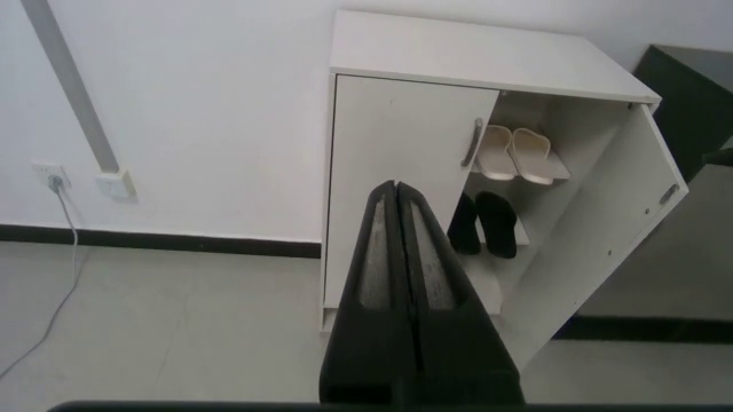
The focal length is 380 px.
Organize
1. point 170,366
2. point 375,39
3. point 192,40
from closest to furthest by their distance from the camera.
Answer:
point 375,39 → point 192,40 → point 170,366

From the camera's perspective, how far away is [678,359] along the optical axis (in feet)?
3.592

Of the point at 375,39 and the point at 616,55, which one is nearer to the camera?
the point at 375,39

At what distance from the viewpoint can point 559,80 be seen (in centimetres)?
55.8

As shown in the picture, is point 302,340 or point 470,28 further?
point 302,340

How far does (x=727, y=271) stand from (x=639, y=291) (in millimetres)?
200

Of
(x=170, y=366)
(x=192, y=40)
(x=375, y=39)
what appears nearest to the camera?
(x=375, y=39)

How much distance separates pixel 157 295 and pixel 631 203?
1.139 m

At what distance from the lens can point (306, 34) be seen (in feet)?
2.416

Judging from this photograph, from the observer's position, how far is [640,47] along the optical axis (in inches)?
30.43

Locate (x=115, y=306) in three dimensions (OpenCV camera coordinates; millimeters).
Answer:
(-682, 261, 1009)

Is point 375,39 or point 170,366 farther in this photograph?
point 170,366

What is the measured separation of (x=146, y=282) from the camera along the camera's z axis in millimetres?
1063

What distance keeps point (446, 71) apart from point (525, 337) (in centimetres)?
72.0

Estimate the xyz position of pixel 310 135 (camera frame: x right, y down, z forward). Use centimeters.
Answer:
(-12.9, -17.9, 89.1)

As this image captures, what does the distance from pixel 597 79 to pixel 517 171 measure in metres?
0.201

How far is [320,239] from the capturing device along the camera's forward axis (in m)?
1.141

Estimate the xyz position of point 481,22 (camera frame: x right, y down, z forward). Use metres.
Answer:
(0.229, -0.372, 0.731)

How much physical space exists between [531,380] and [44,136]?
138.1 centimetres

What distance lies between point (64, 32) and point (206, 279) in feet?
2.205

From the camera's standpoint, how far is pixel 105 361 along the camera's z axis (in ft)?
3.008

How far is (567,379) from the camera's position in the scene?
3.365ft

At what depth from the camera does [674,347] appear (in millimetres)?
1120
